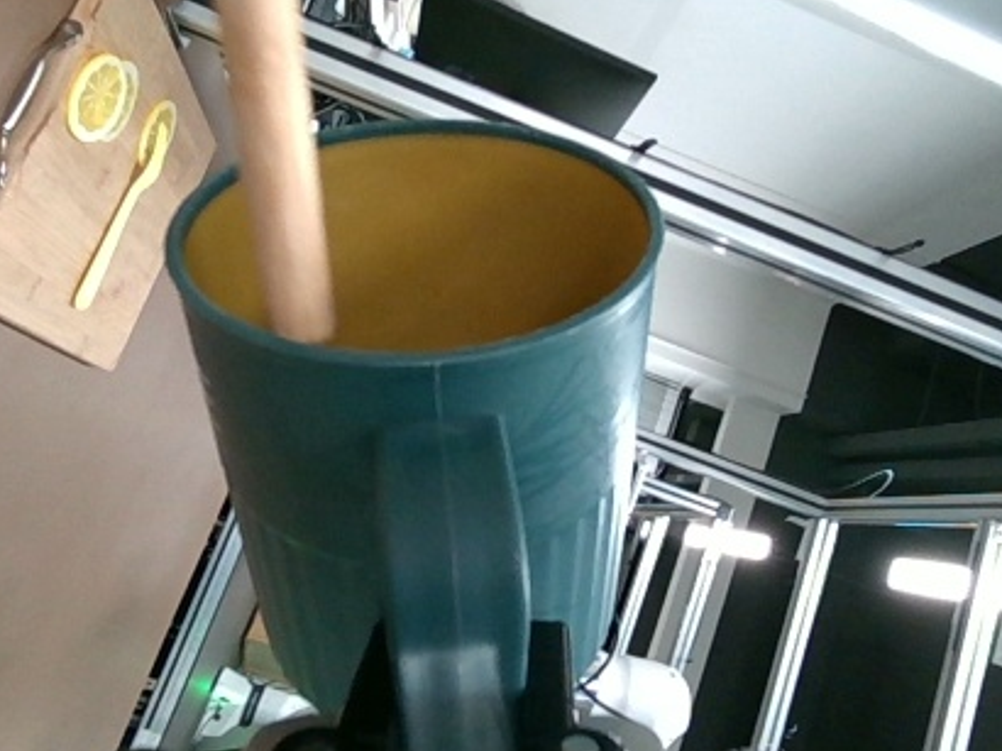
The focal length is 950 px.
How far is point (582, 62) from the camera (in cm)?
123.0
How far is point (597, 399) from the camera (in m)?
0.140
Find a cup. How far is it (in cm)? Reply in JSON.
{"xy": [436, 429], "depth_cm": 12.7}
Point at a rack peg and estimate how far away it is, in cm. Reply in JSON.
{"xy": [265, 37], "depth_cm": 11.3}
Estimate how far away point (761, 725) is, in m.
1.764
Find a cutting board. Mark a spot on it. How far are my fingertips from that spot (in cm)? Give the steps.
Where the fingertips would meet: pixel (468, 674), depth ≈ 16.4 cm
Cutting board: pixel (72, 196), depth ≈ 64.7 cm
Forward = object depth − fingertip depth = 64.7 − 16.4 = 48.3 cm
Right of the fingertips ≈ -30.3 cm
Down from the fingertips ≈ -14.4 cm
Distance = √(forward² + right² + down²) = √(48.3² + (-30.3)² + (-14.4)²) = 58.8 cm
